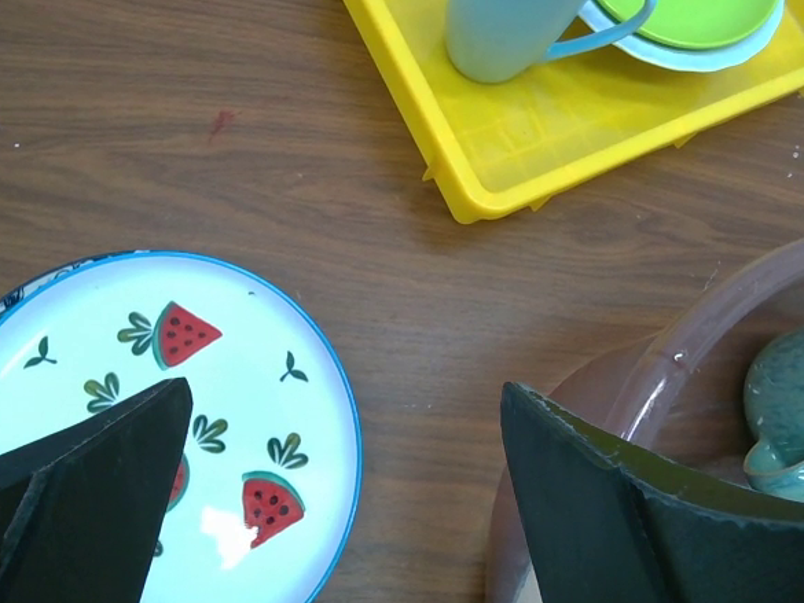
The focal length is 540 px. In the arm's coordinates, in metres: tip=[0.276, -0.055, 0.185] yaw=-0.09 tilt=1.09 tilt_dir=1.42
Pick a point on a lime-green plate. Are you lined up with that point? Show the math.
Lime-green plate: pixel (708, 10)
Where the gripper would land if lowered straight down: (324, 415)
Error right in the picture: about 0.261 m
Error up in the picture: about 0.279 m
Picture right, in the arm's axes = (cos(yaw), sin(yaw)) = (cos(-0.09), sin(-0.09)) = (0.996, -0.090)
Picture up, in the arm's axes = (-sin(yaw), cos(yaw)) = (0.090, 0.996)
Move = error right * picture right + error up * picture up = 0.261 * (0.996, -0.090) + 0.279 * (0.090, 0.996) = (0.285, 0.254) m
Target = tip + move = (0.276, -0.055) + (0.285, 0.254) = (0.561, 0.199) m
Length of the move = sqrt(0.285^2 + 0.254^2) = 0.382 m
Lined up (within 0.02 m)? 0.382 >= 0.02, so no
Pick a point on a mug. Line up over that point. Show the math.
Mug: pixel (506, 17)
Where the gripper would land if lowered straight down: (324, 415)
Error right in the picture: about 0.097 m
Error up in the picture: about 0.222 m
Picture right, in the arm's axes = (cos(yaw), sin(yaw)) = (cos(-0.09), sin(-0.09)) = (0.996, -0.090)
Picture up, in the arm's axes = (-sin(yaw), cos(yaw)) = (0.090, 0.996)
Move = error right * picture right + error up * picture up = 0.097 * (0.996, -0.090) + 0.222 * (0.090, 0.996) = (0.117, 0.212) m
Target = tip + move = (0.276, -0.055) + (0.117, 0.212) = (0.393, 0.157) m
Length of the move = sqrt(0.117^2 + 0.212^2) = 0.242 m
Lined up before the move (within 0.02 m)? 0.242 >= 0.02, so no
